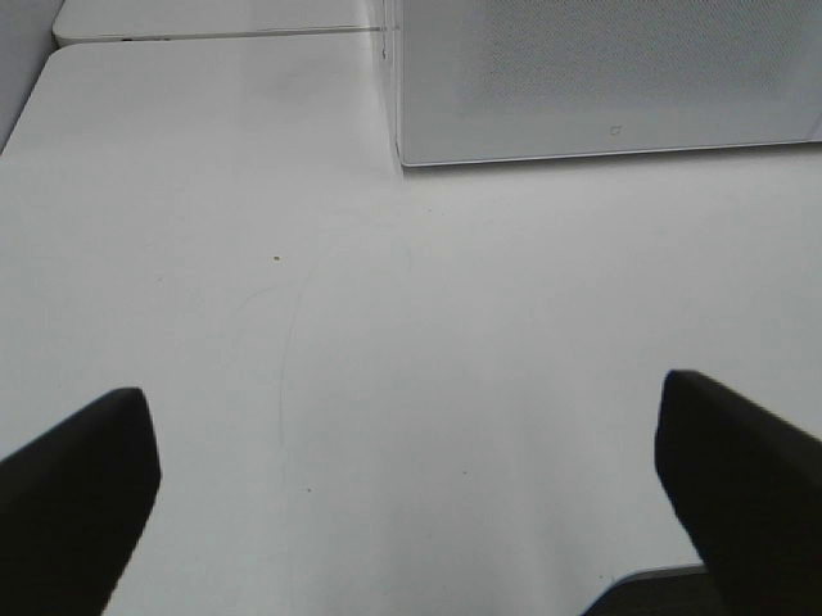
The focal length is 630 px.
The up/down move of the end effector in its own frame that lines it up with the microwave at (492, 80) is 0.04 meters up.
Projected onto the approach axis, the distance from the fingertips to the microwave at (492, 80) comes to 0.39 meters.
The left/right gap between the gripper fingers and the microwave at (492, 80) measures 0.07 meters right.
